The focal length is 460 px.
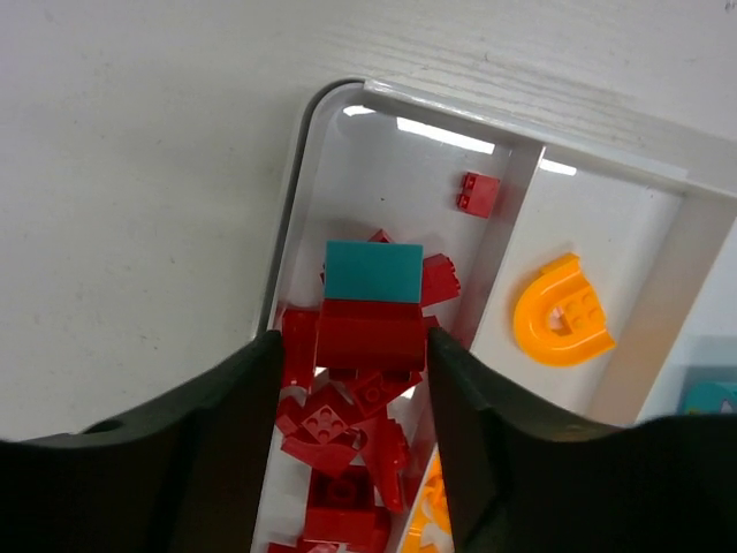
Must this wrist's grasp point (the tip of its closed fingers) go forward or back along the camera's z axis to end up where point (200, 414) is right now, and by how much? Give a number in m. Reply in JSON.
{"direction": "back", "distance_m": 0.069}

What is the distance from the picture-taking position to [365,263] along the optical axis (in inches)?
5.80

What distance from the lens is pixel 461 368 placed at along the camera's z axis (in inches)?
4.19

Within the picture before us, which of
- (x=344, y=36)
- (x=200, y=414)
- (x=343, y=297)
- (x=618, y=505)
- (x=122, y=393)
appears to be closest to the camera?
(x=618, y=505)

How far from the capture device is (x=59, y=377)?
227 millimetres

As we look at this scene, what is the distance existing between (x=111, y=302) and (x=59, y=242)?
0.114 ft

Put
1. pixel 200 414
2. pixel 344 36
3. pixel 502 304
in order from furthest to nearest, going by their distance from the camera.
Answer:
pixel 502 304
pixel 344 36
pixel 200 414

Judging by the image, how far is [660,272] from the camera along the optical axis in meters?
0.199

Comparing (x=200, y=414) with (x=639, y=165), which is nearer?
(x=200, y=414)

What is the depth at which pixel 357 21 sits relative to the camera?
0.179 meters

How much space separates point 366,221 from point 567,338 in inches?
4.12

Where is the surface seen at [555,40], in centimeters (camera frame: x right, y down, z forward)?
(7.4, -9.6, 18.1)

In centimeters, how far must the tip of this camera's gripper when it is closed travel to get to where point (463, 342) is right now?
6.1

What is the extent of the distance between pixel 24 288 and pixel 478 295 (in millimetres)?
209

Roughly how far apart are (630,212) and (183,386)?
19.1 cm

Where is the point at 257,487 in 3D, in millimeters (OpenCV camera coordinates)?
(-22, 41, 89)

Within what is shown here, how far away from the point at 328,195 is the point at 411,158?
38 mm

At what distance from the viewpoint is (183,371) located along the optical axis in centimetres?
22.6

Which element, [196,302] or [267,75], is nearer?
[267,75]

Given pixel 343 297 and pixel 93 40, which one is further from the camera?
pixel 93 40

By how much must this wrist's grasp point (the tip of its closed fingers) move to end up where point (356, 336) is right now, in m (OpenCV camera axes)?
(0.001, -0.002, -0.014)

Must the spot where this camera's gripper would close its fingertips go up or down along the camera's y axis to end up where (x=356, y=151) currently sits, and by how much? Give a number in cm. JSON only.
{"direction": "up", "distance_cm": 7.2}

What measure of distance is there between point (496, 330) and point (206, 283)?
137mm

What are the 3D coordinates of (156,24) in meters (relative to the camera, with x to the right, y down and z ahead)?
(-0.085, -0.101, 0.179)

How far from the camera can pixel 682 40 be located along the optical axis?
0.594 ft

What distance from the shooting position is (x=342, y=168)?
0.624ft

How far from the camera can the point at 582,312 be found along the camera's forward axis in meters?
0.201
